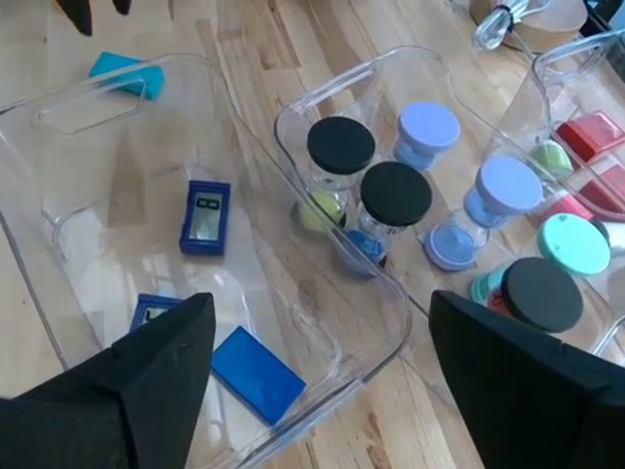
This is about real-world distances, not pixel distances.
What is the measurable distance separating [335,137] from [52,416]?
263 millimetres

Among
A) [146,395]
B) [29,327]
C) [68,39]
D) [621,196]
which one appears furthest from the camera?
[68,39]

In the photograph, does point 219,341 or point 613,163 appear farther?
point 613,163

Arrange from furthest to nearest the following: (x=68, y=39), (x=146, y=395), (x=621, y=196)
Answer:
(x=68, y=39) → (x=621, y=196) → (x=146, y=395)

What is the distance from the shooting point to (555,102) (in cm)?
50.8

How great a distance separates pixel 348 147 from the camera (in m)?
0.28

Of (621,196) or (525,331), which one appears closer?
(525,331)

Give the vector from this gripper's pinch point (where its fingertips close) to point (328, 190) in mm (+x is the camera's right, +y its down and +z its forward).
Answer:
(6, -49, 188)

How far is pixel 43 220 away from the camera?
13.04 inches

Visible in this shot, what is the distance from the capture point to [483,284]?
0.35 meters

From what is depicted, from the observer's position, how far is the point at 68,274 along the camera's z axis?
313mm

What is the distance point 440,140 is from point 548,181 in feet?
0.43

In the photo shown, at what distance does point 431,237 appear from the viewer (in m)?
0.37

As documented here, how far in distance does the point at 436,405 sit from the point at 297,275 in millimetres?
141

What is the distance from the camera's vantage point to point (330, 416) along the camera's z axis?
0.965ft

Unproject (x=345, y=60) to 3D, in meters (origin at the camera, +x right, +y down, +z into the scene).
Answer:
(0.038, -0.201, 0.491)

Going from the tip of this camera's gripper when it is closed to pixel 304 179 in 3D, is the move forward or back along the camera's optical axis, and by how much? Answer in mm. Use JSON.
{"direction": "forward", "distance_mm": 184}

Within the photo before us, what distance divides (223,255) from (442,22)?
0.44m

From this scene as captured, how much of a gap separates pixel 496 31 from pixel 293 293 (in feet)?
1.32

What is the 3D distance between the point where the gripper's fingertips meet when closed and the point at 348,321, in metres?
0.23

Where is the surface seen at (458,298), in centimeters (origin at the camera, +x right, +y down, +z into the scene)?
(3.4, 1.5, 10.1)

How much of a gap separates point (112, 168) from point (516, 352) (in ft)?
1.22

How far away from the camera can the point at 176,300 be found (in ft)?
1.00

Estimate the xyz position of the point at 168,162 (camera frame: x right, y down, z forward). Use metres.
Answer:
(-0.132, -0.066, 0.380)

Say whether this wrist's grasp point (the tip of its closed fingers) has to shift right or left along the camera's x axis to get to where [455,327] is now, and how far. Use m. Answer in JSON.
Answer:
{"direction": "right", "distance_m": 0.027}

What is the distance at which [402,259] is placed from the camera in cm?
36.7
